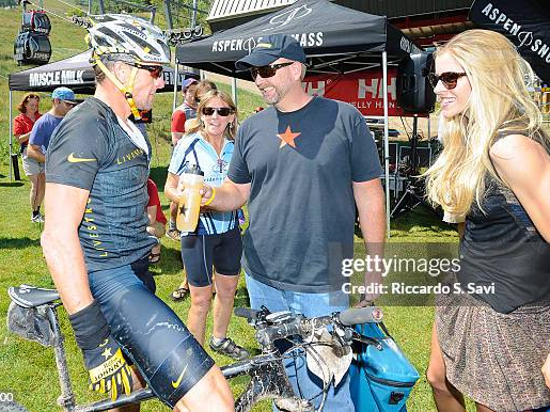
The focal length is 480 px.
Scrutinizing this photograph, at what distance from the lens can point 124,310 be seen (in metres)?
2.02

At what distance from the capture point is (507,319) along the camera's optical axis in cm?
199

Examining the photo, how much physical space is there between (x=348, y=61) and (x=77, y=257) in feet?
29.9

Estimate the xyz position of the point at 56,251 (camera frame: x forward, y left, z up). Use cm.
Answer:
(188, 86, -18)

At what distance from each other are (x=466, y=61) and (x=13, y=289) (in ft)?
7.33

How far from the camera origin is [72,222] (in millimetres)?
1904

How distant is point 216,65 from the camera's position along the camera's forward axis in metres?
9.39

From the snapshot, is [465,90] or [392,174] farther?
[392,174]

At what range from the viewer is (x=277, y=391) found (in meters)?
2.01

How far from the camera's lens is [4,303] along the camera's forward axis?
18.1 ft

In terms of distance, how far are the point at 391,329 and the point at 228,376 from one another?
3.17 m

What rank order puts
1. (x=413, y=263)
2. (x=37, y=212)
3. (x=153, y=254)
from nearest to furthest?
(x=413, y=263)
(x=153, y=254)
(x=37, y=212)

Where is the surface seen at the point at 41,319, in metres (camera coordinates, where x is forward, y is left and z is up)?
(2.19, 1.06, -0.52)

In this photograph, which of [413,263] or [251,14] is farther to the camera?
[251,14]

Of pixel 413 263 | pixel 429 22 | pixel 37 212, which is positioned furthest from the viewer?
pixel 429 22

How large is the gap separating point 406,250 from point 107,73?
5.67 meters

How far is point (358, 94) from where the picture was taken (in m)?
12.8

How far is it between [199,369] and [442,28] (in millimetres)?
17836

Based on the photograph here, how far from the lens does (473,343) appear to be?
82.2 inches

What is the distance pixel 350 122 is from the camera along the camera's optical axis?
2.74m

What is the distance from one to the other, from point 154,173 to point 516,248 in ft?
47.8

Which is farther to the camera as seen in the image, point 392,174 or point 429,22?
point 429,22

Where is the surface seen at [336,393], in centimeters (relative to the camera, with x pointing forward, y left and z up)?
(244, -31, -95)
